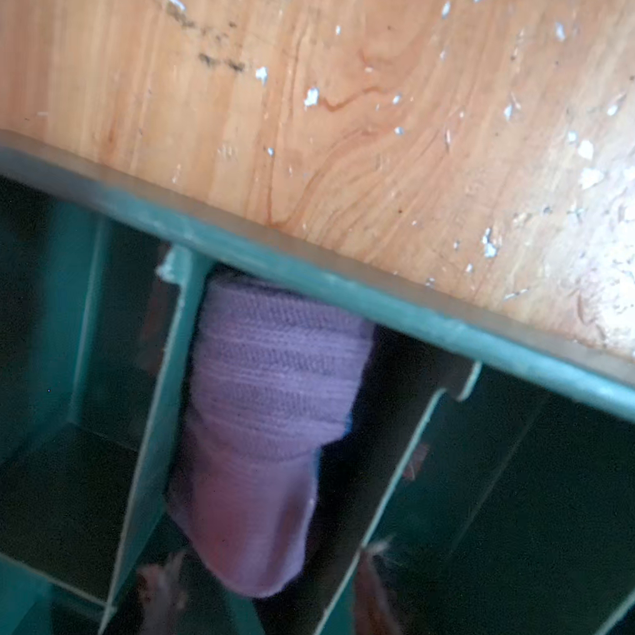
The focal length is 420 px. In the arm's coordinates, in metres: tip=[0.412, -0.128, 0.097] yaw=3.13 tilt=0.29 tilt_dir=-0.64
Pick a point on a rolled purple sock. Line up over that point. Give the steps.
Rolled purple sock: at (265, 426)
Where the gripper would land: (270, 511)
Offset right in the image ≈ -0.002 m
Offset up in the image ≈ 0.024 m
Image right, in the arm's axes = (cos(yaw), sin(yaw)) = (cos(3.13), sin(3.13)) = (-1.000, 0.012)
Image up, in the arm's axes = (-sin(yaw), cos(yaw)) = (-0.012, -1.000)
Move = offset right * image right + offset up * image up = -0.002 * (-1.000, 0.012) + 0.024 * (-0.012, -1.000) = (0.002, -0.024) m
Target = tip + move = (0.412, -0.128) + (0.002, -0.024) = (0.414, -0.152) m
Distance to move = sqrt(0.002^2 + (-0.024)^2) = 0.024 m
Already lined up (within 0.02 m)? 0.024 >= 0.02, so no
